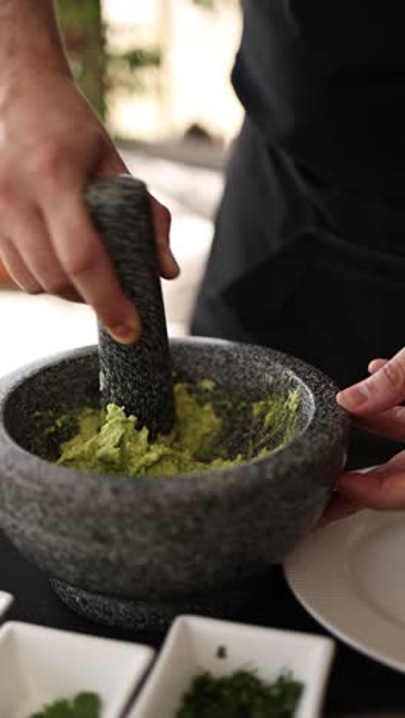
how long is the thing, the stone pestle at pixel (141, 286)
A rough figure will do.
145 millimeters
